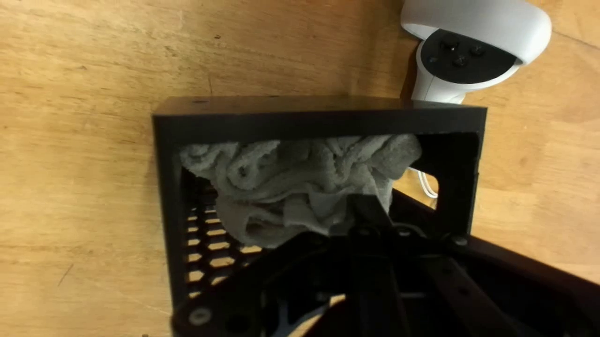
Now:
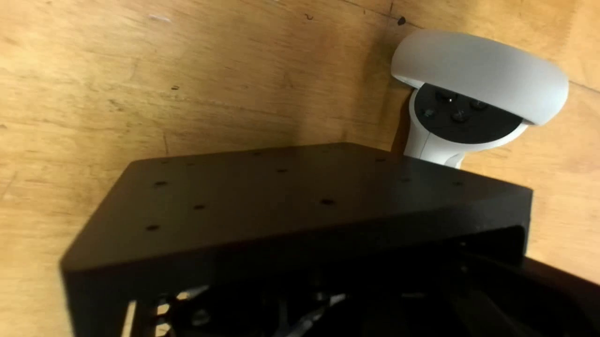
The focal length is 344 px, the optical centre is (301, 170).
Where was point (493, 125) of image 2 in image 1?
[490, 67]
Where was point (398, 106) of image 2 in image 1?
[407, 56]
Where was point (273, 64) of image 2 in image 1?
[298, 17]
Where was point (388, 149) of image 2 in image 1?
[397, 95]
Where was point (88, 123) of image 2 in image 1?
[148, 66]
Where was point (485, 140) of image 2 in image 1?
[482, 80]
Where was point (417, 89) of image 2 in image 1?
[424, 40]
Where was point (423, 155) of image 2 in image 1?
[427, 97]
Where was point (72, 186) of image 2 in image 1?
[137, 119]
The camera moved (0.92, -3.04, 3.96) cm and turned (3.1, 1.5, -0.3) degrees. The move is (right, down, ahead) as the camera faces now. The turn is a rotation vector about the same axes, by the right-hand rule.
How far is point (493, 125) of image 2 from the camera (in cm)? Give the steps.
Match in image 1: (490, 67)
Lens distortion: small
Without the rotation = (490, 67) rotated by (-3.1, -1.5, 0.3) degrees = (476, 89)
Parallax in y = 89 - 125 = -36 px
Pixels from centre = 89 - 170 = -81 px
Depth = (focal length * move down - pixels from centre * move ahead) / parallax = (344 * (-3.04) - (-81) * 3.96) / (-36) = (-1045.76 - (-320.76)) / (-36) = -725 / (-36) = 20.1 cm
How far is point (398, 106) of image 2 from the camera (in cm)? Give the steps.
Match in image 1: (407, 56)
Lens distortion: small
Without the rotation = (407, 56) rotated by (-3.1, -1.5, 0.3) degrees = (396, 78)
Parallax in y = 78 - 106 = -28 px
Pixels from centre = 78 - 170 = -92 px
Depth = (focal length * move down - pixels from centre * move ahead) / parallax = (344 * (-3.04) - (-92) * 3.96) / (-28) = (-1045.76 - (-364.32)) / (-28) = -681.44 / (-28) = 24.3 cm
